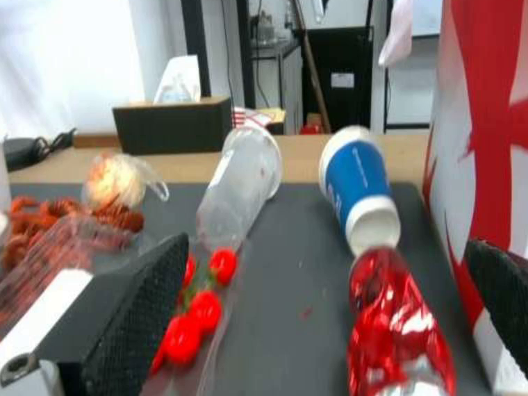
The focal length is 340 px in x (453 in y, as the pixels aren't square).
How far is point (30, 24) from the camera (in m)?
0.78
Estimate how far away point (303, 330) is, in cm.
30.5
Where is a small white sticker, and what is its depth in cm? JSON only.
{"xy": [227, 155], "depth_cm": 44.0}
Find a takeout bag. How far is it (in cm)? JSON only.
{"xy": [526, 174], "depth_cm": 20.2}
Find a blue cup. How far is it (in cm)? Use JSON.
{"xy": [352, 171], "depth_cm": 39.9}
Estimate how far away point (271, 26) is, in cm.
185.4
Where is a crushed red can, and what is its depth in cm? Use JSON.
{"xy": [399, 355], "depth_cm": 21.8}
